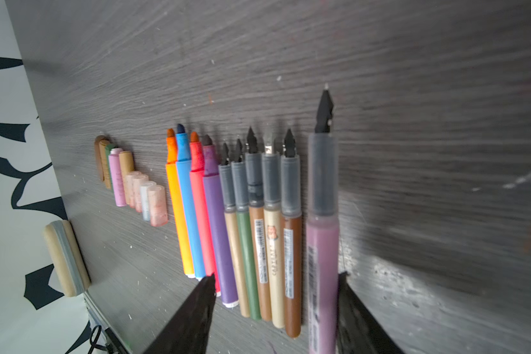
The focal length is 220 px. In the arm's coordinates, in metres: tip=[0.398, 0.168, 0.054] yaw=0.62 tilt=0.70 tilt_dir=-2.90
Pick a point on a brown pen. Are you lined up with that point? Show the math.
Brown pen: pixel (290, 159)
Where the gripper would land if lowered straight down: (313, 244)
Gap right in the picture: about -0.010 m
Gap up in the picture: about 0.048 m
Picture right, in the arm's axes = (cos(yaw), sin(yaw)) = (cos(0.62), sin(0.62)) = (0.814, 0.581)
Picture up, in the arm's axes = (-sin(yaw), cos(yaw)) = (-0.581, 0.814)
Move = gap right * picture right + gap up * picture up = -0.010 * (0.814, 0.581) + 0.048 * (-0.581, 0.814) = (-0.036, 0.033) m
Target = tip + move = (0.398, 0.168) + (-0.036, 0.033) = (0.362, 0.201) m
Distance to move = sqrt((-0.036)^2 + 0.033^2) = 0.049 m
Lined up (within 0.02 m)? 0.049 >= 0.02, so no
